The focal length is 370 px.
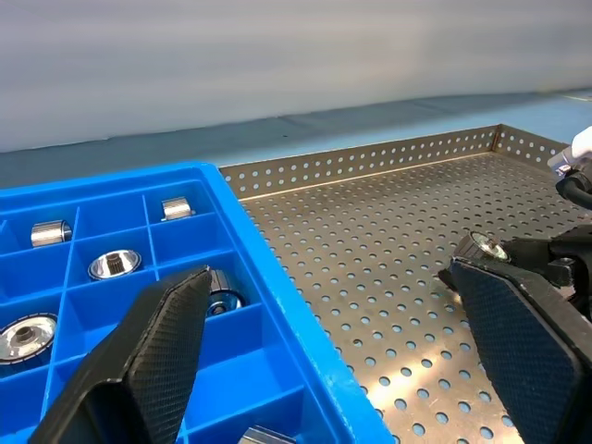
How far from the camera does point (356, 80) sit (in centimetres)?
67.5

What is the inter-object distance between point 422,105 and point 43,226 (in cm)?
66.9

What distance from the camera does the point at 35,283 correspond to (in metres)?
0.250

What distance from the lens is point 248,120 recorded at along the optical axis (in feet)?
2.055

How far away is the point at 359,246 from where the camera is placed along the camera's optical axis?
0.327m

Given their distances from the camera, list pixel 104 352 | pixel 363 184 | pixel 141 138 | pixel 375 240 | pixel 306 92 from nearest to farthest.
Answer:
1. pixel 104 352
2. pixel 375 240
3. pixel 363 184
4. pixel 141 138
5. pixel 306 92

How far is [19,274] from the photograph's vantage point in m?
0.243

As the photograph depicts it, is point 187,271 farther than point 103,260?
No

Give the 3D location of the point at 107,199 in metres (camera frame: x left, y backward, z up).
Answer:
(0.156, -0.301, 0.021)

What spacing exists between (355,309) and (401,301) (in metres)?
0.036

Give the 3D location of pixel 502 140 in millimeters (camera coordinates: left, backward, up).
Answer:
(-294, -505, 120)

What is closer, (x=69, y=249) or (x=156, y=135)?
(x=69, y=249)

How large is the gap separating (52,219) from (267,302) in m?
0.209

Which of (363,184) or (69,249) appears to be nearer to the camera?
(69,249)

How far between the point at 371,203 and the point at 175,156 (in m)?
0.269

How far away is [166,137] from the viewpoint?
552 mm

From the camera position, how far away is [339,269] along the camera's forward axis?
0.298 meters

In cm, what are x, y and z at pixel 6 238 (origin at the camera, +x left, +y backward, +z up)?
(21.4, -26.6, -1.0)

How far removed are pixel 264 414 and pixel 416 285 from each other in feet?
0.564

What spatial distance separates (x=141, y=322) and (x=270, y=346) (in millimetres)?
136

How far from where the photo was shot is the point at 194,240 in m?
0.288

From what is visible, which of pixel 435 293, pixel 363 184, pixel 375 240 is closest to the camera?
pixel 435 293

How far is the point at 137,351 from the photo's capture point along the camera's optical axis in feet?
0.208
